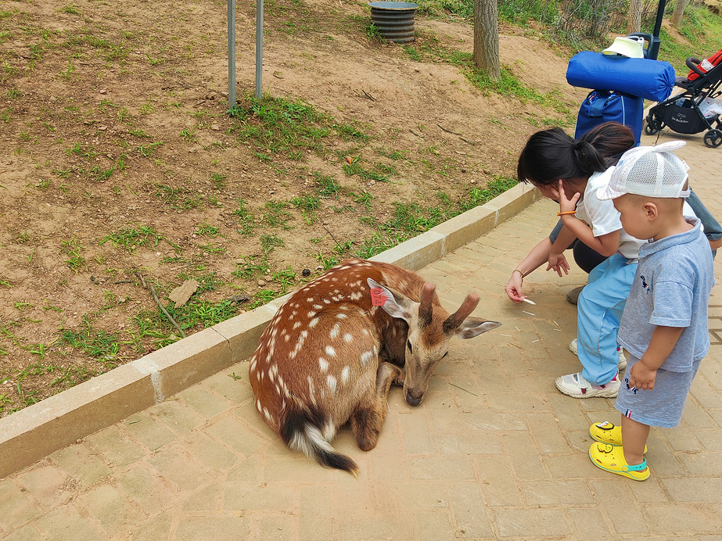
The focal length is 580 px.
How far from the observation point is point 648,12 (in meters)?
20.5

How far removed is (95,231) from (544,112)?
25.5 feet

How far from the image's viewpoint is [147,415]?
146 inches

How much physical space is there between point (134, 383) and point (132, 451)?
16.6 inches

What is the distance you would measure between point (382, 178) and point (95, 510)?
454cm

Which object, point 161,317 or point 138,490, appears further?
point 161,317

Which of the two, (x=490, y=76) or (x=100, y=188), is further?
(x=490, y=76)

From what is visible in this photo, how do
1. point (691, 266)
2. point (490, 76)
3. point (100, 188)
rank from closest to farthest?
point (691, 266) < point (100, 188) < point (490, 76)

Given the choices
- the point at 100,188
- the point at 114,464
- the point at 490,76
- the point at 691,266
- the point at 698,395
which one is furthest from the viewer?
the point at 490,76

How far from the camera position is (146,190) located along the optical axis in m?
5.36

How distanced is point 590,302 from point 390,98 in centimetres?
524

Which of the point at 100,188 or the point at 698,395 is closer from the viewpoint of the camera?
the point at 698,395

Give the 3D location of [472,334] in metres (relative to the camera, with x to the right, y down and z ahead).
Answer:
(0.75, 0.43, 3.93)

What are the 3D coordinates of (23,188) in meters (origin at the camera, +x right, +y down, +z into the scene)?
(-2.79, -0.68, 4.89)

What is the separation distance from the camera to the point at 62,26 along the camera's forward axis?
7200mm

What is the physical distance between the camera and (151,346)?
405cm

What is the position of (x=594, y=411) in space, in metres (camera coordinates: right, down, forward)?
(1.56, 0.94, 3.86)

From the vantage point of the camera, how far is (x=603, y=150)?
3.91m

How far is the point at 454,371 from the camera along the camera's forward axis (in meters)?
4.27

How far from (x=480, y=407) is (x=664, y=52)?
18.4m

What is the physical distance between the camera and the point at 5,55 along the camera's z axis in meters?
6.39

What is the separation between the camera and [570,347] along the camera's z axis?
4.51 m

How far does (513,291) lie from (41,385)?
3307 mm
